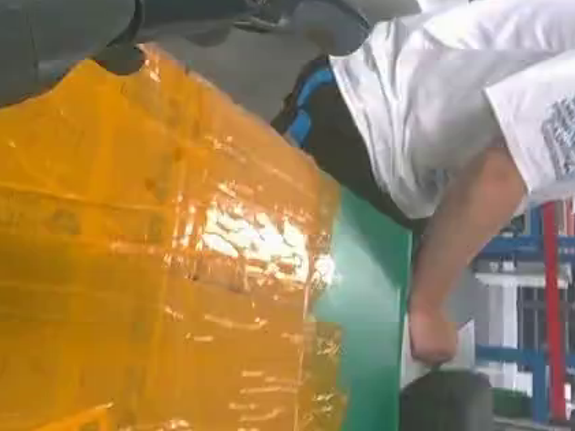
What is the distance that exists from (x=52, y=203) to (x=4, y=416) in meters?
0.11

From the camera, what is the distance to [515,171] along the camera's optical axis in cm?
79.1

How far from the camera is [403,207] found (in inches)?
37.05

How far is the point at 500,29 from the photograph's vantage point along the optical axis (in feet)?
2.70

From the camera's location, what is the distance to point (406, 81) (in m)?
0.87

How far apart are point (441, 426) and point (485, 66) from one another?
1.640 ft

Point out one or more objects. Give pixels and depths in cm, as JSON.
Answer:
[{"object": "sheet", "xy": [99, 314], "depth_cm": 32.6}]

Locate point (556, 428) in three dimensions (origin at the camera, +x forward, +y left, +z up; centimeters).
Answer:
(235.2, -102.0, -81.5)

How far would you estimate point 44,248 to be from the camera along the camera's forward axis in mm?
290

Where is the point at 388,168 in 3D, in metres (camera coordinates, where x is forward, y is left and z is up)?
(0.901, -0.150, 0.072)

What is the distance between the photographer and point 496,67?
0.82m

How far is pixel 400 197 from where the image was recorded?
92.5cm

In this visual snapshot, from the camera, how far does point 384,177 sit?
90.7 centimetres
